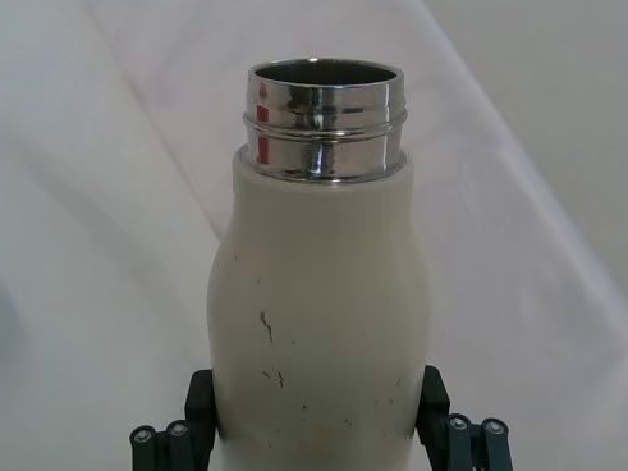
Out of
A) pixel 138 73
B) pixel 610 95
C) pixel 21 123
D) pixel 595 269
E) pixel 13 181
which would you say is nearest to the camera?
pixel 13 181

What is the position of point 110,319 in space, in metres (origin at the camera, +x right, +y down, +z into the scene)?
(-0.138, 0.057, 0.337)

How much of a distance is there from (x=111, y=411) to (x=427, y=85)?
378mm

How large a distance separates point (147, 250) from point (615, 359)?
41.9 centimetres

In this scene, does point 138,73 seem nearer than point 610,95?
No

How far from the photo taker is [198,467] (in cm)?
14.5

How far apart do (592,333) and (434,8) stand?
1.177 ft

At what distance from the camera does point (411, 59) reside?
47.4 cm

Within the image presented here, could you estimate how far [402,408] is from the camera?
147mm

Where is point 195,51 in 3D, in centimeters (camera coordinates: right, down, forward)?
(-12.8, -19.8, 53.2)

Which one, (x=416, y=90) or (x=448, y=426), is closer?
(x=448, y=426)

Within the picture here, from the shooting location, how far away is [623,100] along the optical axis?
1.639ft

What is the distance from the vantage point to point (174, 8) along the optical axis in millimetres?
534

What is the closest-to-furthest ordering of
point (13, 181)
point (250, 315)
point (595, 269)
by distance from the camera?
1. point (250, 315)
2. point (13, 181)
3. point (595, 269)

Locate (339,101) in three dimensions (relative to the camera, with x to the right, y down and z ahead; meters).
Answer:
(0.005, -0.029, 0.108)

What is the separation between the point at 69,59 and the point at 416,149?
352 mm

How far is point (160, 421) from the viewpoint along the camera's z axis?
324 millimetres

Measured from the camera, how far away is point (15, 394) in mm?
249

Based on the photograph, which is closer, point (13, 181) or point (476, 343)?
point (13, 181)

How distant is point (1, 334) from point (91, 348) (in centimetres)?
5.8

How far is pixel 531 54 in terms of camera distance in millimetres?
516

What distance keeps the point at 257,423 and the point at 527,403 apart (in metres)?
0.406

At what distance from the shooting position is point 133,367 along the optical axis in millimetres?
331
